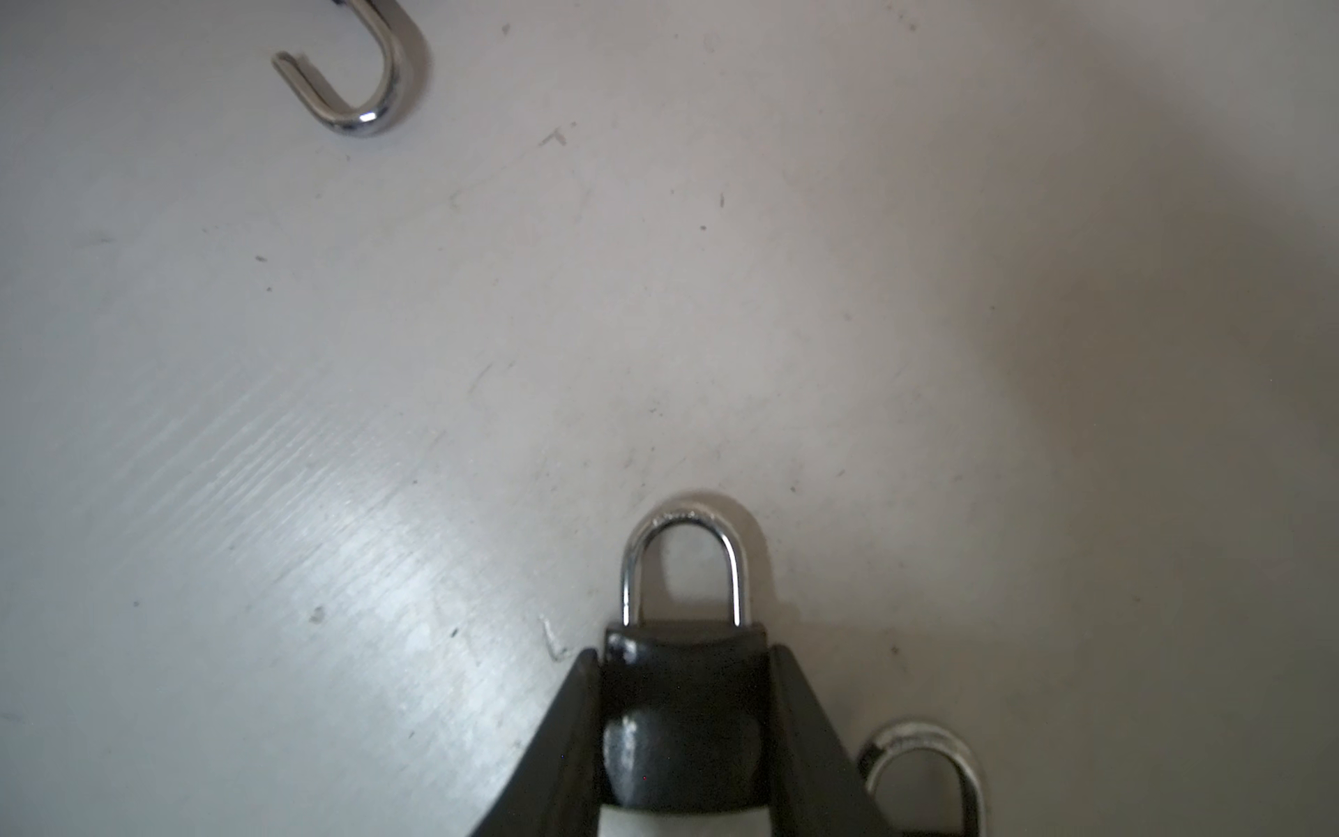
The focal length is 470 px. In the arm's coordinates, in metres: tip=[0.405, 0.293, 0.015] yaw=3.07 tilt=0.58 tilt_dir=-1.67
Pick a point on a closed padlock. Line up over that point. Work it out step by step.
Closed padlock: pixel (681, 696)
Where the gripper would land: (681, 674)
Offset right in the picture ≈ 0.000 m
Offset up in the picture ≈ 0.000 m
Picture right, in the arm's axes = (cos(yaw), sin(yaw)) = (cos(3.07), sin(3.07)) = (-0.997, 0.072)
Picture up, in the arm's axes = (-sin(yaw), cos(yaw)) = (-0.072, -0.997)
Move = offset right × picture right + offset up × picture up = 0.000 × (-0.997, 0.072) + 0.000 × (-0.072, -0.997) = (0.000, 0.000) m
Target = tip + move = (0.405, 0.293) + (0.000, 0.000) = (0.405, 0.293) m
Length of the move = √(0.000² + 0.000²) = 0.000 m
Lined up before the move (within 0.02 m)? 0.000 < 0.02, so yes
